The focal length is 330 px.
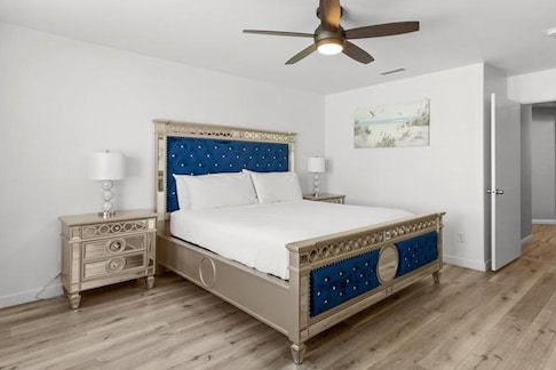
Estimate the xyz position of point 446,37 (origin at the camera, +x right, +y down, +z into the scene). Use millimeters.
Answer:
(1571, -1378, 2868)

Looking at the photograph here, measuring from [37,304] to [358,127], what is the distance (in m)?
4.33

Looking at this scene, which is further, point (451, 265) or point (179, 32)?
point (451, 265)

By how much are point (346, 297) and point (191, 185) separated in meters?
2.18

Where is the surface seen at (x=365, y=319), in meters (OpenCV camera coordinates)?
(0.72, 1.08, 2.64)

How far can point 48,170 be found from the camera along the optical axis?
329 cm

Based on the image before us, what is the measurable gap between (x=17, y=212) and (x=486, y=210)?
4773 millimetres

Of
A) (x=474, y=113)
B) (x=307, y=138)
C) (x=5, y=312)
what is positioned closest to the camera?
(x=5, y=312)

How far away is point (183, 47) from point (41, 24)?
3.76 ft

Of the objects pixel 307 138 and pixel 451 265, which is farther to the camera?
pixel 307 138

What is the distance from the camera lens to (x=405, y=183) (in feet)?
14.7

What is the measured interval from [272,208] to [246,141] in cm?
126

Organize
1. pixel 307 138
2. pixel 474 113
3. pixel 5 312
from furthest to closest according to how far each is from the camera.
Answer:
pixel 307 138
pixel 474 113
pixel 5 312

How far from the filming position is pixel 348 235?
2.32 m

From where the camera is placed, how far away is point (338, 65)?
12.7ft

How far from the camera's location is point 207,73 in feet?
13.8

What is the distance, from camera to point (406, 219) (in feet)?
9.32

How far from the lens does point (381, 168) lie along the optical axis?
4795 mm

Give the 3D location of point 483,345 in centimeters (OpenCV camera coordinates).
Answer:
(142, 111, 217)

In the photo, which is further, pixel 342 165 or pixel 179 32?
pixel 342 165

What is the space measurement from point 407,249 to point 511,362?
1081mm

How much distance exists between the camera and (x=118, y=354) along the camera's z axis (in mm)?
2324

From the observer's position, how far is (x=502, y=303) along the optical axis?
2.80 meters
